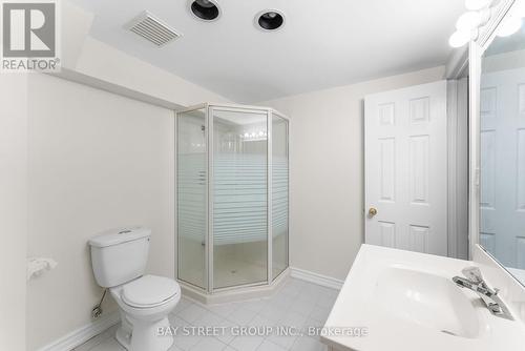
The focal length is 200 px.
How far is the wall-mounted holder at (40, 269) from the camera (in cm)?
126.8
